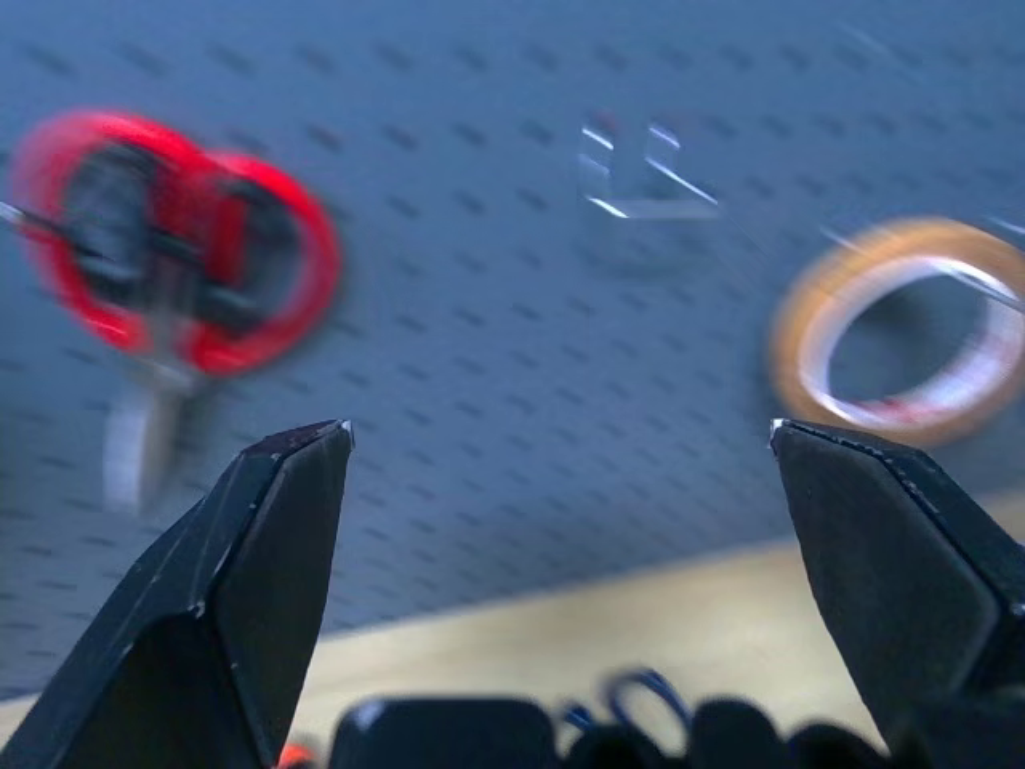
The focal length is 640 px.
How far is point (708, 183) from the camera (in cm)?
23.9
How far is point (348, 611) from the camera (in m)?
0.353
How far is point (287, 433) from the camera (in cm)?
9.6
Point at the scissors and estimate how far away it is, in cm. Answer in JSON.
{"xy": [221, 271], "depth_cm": 20.5}
